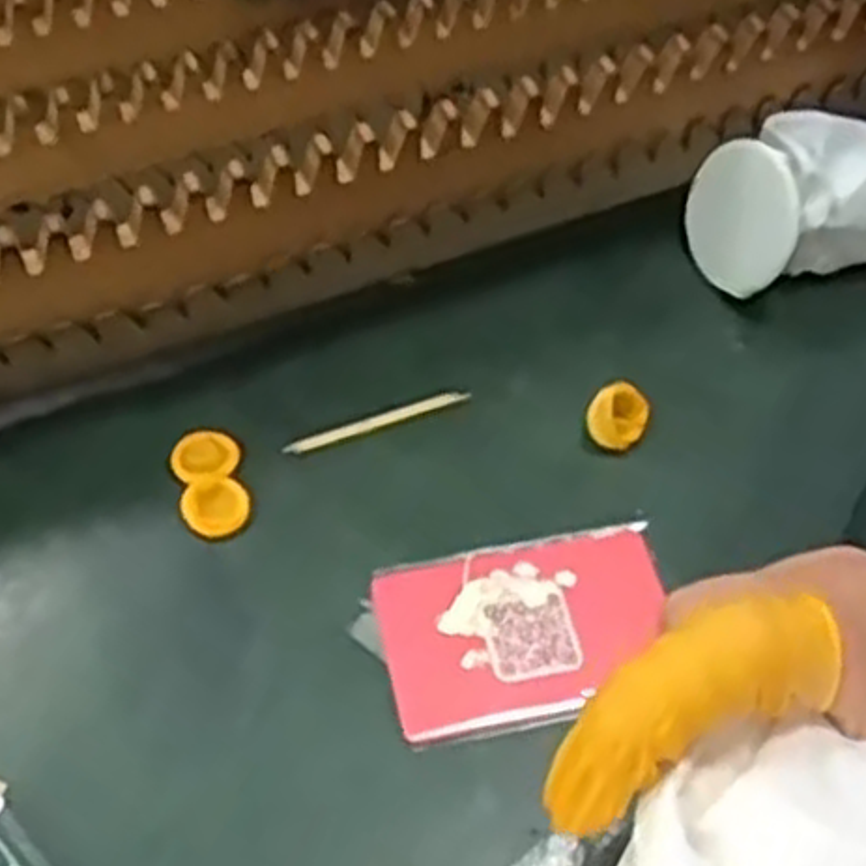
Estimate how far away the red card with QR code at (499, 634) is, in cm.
37.7
